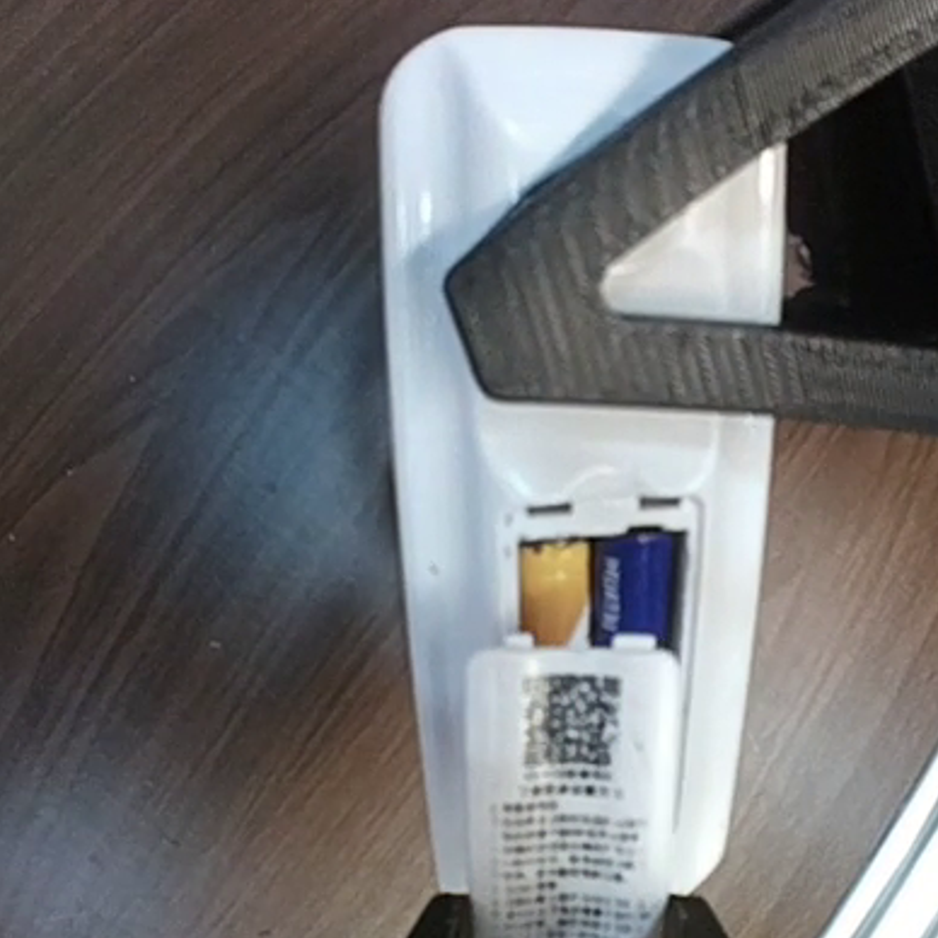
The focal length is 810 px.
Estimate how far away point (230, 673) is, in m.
0.213
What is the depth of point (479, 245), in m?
0.080
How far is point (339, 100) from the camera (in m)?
0.236
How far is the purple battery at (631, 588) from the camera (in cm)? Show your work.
True span ≈ 1.0 cm
Endpoints: (593, 587), (675, 590)
Apparent span = √((675 - 593)² + (590 - 587)²) = 82 px
Depth = focal length · true span / apparent span = 810 · 1.0 / 82 = 9.9 cm
